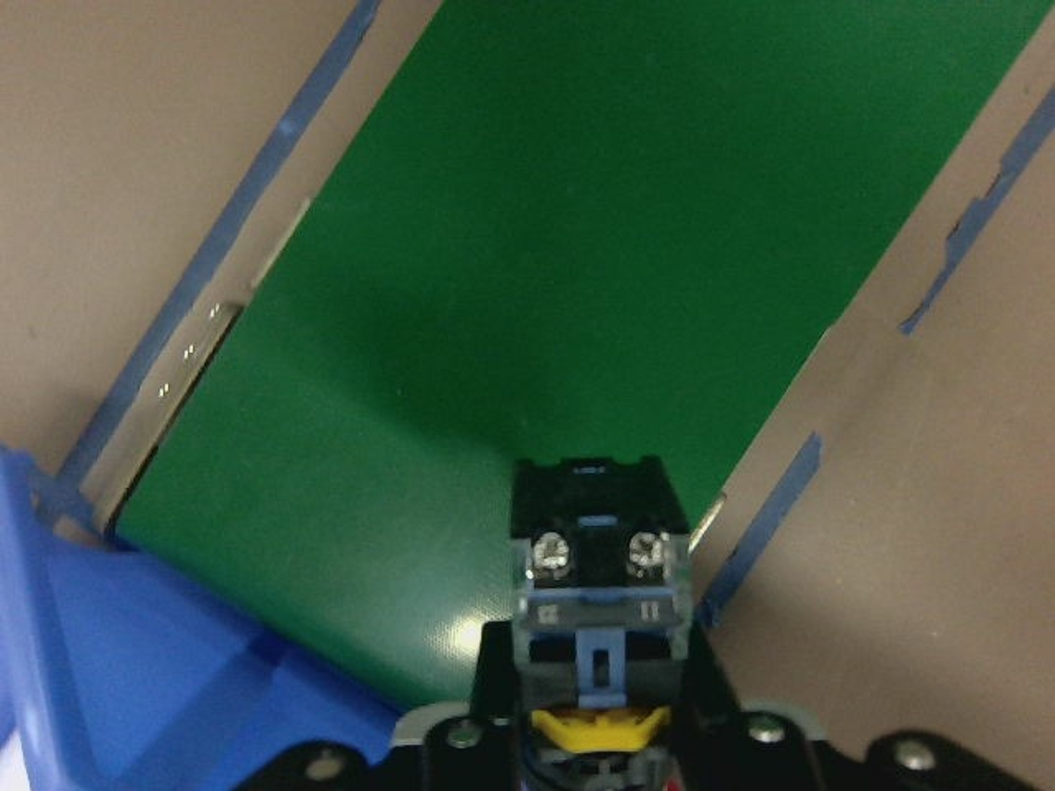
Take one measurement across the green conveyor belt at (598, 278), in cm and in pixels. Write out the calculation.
Actual size ≈ 14.1 cm
Opposite edges: (368, 123), (776, 399)
Size in the image = √((776 - 368)² + (399 - 123)²) = 493 px
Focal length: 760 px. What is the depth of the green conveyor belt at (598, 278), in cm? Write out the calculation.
Distance from the camera = focal length × actual size / size in the image = 760 × 14.1 / 493 = 21.7 cm
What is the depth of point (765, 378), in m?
0.217
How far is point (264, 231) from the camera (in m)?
0.289
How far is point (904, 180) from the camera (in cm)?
21.6
